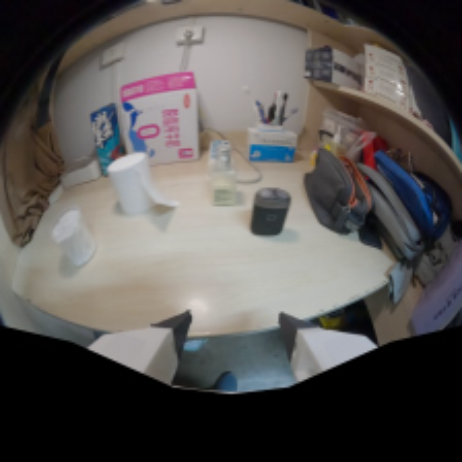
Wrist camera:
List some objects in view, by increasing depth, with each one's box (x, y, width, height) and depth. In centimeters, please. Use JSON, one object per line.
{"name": "gray pouch", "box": [305, 148, 66, 87], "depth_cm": 27.5}
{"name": "white paper roll", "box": [107, 153, 70, 61], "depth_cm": 29.3}
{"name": "clear plastic bottle", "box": [212, 142, 25, 64], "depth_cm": 30.4}
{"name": "blue snack package", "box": [91, 103, 35, 72], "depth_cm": 33.6}
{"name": "pink and white box", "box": [120, 72, 80, 93], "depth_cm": 39.1}
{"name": "blue and white box", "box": [248, 126, 49, 37], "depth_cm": 46.7}

